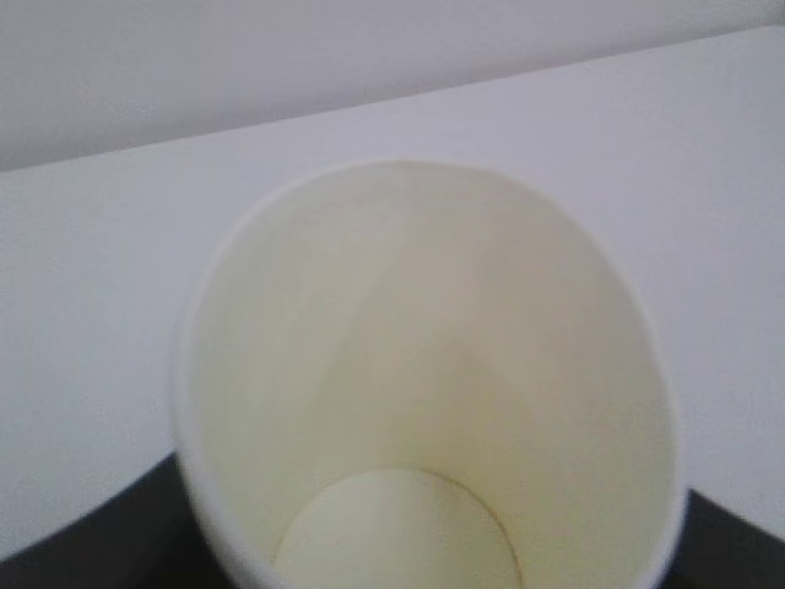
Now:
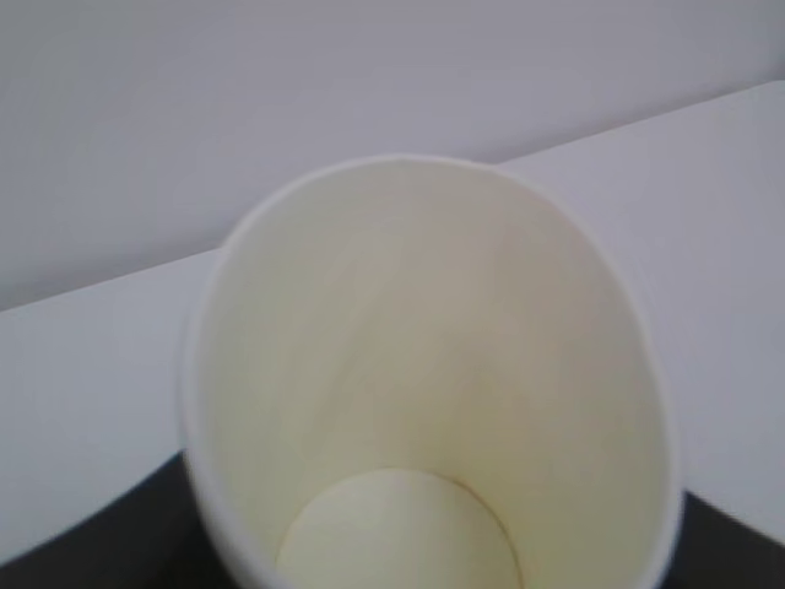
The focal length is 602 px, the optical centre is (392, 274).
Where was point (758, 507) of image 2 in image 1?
[746, 439]
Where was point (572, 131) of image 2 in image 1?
[556, 51]
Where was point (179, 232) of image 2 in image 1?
[100, 118]
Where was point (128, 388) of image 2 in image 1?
[16, 280]
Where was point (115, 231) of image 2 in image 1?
[21, 107]
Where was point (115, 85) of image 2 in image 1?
out of view
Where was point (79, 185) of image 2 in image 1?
out of view
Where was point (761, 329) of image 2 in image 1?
[751, 255]
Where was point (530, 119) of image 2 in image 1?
[512, 30]
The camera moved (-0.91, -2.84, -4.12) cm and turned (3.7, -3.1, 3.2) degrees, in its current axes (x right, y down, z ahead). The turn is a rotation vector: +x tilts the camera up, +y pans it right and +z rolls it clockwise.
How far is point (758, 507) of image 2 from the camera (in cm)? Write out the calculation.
In image 1: (746, 439)
Lens distortion: small
Corrected for the turn = (746, 439) rotated by (-3.7, 3.1, -3.2) degrees = (809, 466)
Parallax in x = 809 - 758 = 51 px
Pixels from centre = 809 - 392 = 417 px
Depth = (focal length · move right - pixels from centre · move ahead) / parallax = (602 · (-0.91) - 417 · (-4.12)) / 51 = (-547.82 - (-1718.04)) / 51 = 1170.22 / 51 = 22.9 cm
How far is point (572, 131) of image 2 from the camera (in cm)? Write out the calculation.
In image 1: (556, 51)
Lens distortion: small
Corrected for the turn = (556, 51) rotated by (-3.7, 3.1, -3.2) degrees = (576, 82)
Parallax in y = 82 - 131 = -49 px
Pixels from centre = 82 - 274 = -192 px
Depth = (focal length · move down - pixels from centre · move ahead) / parallax = (602 · (-2.84) - (-192) · (-4.12)) / (-49) = (-1709.68 - 791.04) / (-49) = -2500.72 / (-49) = 51.0 cm
